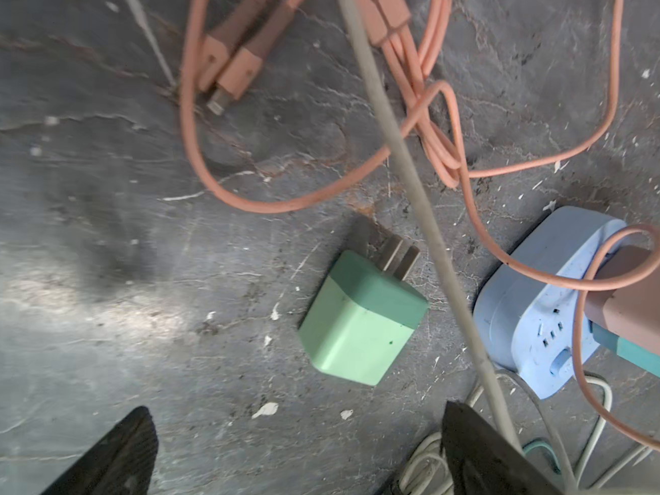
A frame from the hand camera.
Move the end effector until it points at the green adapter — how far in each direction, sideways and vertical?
2.7cm right / 0.2cm up
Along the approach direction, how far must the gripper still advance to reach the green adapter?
approximately 4.7cm
